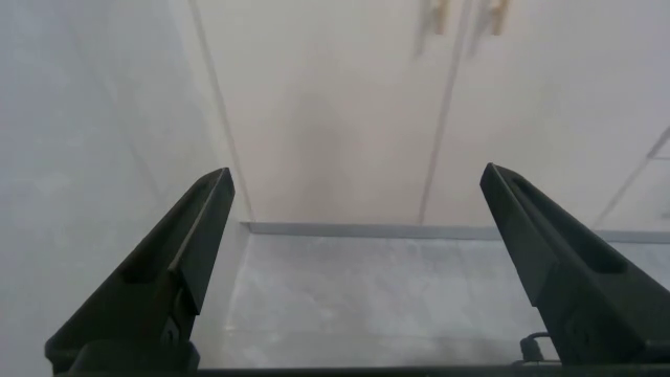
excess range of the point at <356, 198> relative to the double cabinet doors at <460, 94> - 17.7 centimetres
